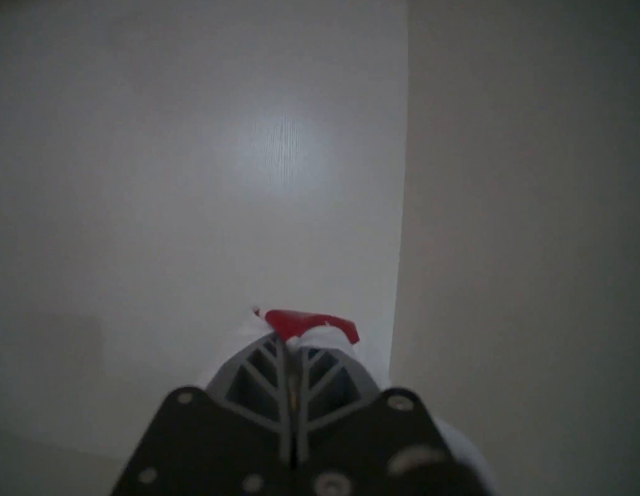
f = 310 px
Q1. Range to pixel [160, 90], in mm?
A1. Approx. 411 mm

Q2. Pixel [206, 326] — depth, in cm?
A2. Approx. 44.8 cm

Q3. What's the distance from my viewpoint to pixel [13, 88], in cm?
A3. Approx. 37.3 cm

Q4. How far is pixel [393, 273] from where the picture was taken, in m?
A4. Approx. 0.478 m

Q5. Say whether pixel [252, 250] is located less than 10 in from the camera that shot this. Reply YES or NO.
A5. NO

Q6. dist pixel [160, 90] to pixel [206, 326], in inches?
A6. Approx. 14.2 in

